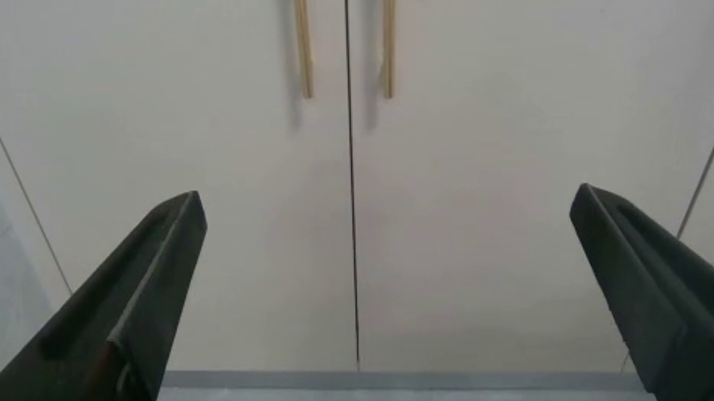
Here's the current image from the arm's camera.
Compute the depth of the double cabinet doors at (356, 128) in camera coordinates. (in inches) 21.2 in
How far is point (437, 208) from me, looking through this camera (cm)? 59.0 cm
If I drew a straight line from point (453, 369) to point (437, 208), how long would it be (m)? 0.291 m
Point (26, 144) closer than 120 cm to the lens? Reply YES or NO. YES
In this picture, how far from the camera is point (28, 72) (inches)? 20.1 in
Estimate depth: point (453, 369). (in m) 0.738 m
